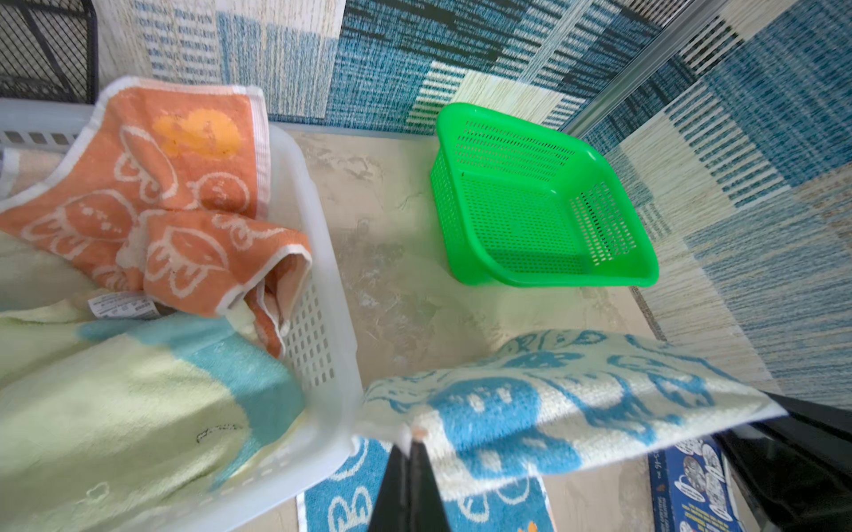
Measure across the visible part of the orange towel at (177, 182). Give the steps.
True size ≈ 15.3 cm
Endpoints: (134, 290), (217, 86)
Size in pixels = sqrt((217 - 134)^2 + (290 - 86)^2) = 220 px
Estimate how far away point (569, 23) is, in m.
0.457
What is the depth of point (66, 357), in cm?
17.2
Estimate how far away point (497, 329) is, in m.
0.411
